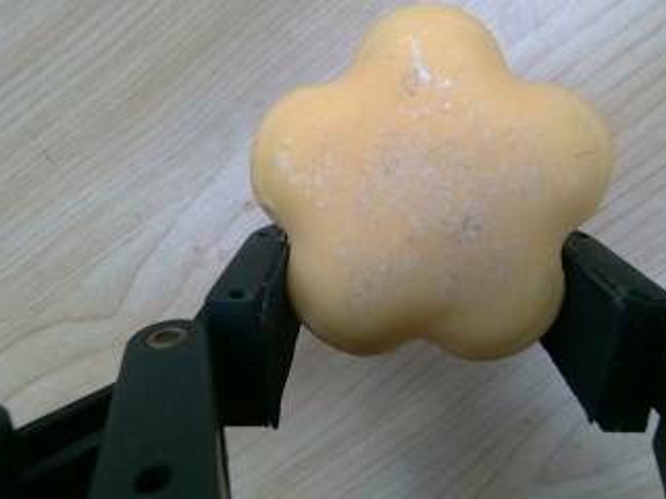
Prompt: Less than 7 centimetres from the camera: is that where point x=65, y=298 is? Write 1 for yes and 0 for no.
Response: 0

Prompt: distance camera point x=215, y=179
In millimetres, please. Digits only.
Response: 138

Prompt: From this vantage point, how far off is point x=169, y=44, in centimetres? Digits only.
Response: 13.6

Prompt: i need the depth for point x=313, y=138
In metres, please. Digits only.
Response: 0.076

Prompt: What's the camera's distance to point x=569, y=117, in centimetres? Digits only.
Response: 6.9

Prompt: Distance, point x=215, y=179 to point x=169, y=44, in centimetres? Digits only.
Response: 4.1

